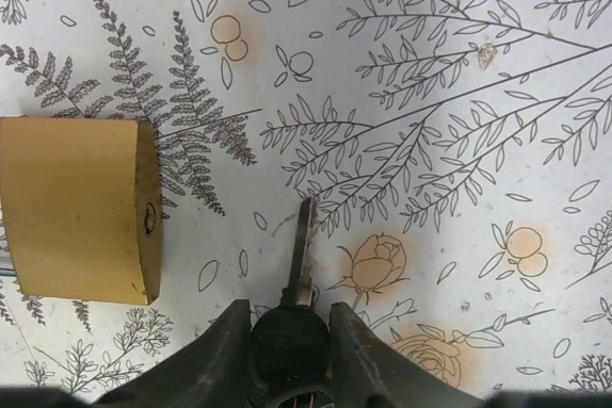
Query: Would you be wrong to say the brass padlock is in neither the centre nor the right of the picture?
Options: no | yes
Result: no
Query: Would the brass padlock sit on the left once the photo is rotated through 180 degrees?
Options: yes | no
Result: no
